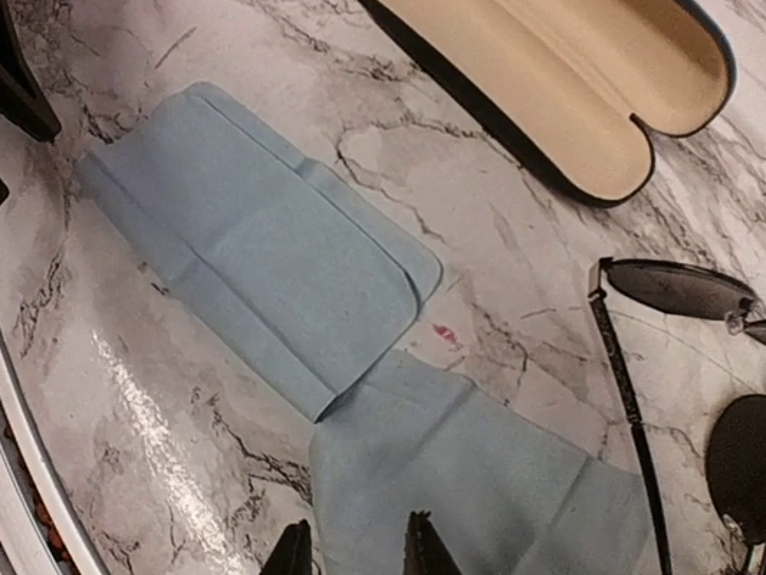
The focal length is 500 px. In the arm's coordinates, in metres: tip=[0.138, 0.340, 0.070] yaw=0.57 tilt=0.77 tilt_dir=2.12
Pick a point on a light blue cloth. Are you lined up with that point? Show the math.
Light blue cloth: at (308, 282)
Where the gripper would land if it went straight down: (352, 512)
Gap right in the picture ≈ -0.014 m
Gap up in the picture ≈ 0.077 m
Picture right, in the arm's axes = (cos(yaw), sin(yaw)) = (cos(0.57), sin(0.57)) = (0.842, 0.540)
Picture up, in the arm's axes = (-sin(yaw), cos(yaw)) = (-0.540, 0.842)
Move = gap right · picture right + gap up · picture up = -0.014 · (0.842, 0.540) + 0.077 · (-0.540, 0.842) = (-0.053, 0.057) m
New position = tip + move = (0.138, 0.340) + (-0.053, 0.057) = (0.085, 0.397) m
Distance to move = √((-0.053)² + 0.057²) = 0.078 m
Lined up (within 0.02 m)? 0.078 ≥ 0.02, so no
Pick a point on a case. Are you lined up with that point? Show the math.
Case: at (572, 52)
Where the gripper would land if it went straight down: (352, 512)
Gap right in the picture ≈ 0.097 m
Gap up in the picture ≈ 0.175 m
Picture right, in the arm's axes = (cos(yaw), sin(yaw)) = (cos(0.57), sin(0.57)) = (0.842, 0.540)
Picture up, in the arm's axes = (-sin(yaw), cos(yaw)) = (-0.540, 0.842)
Move = gap right · picture right + gap up · picture up = 0.097 · (0.842, 0.540) + 0.175 · (-0.540, 0.842) = (-0.013, 0.200) m
New position = tip + move = (0.138, 0.340) + (-0.013, 0.200) = (0.125, 0.540) m
Distance to move = √((-0.013)² + 0.200²) = 0.200 m
Lined up (within 0.02 m)? 0.200 ≥ 0.02, so no
